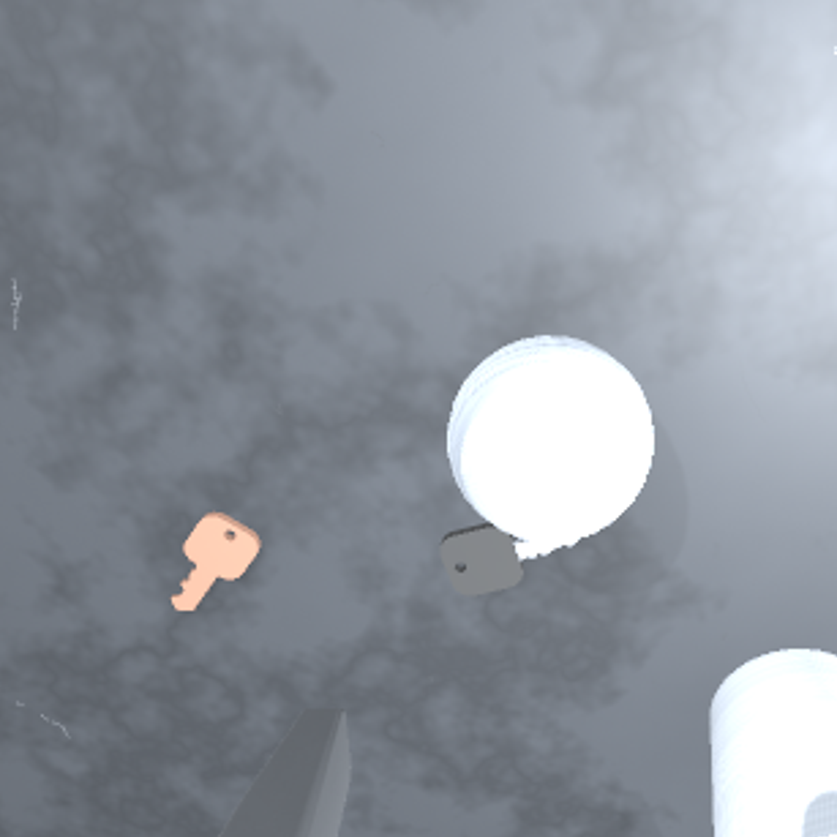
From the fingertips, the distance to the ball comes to 9.1 centimeters.
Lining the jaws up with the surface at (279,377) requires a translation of 9.3 centimeters to the left and 0.1 centimeters up.
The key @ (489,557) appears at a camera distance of 29.0 centimeters.
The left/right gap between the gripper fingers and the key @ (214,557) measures 12.2 centimeters to the left.
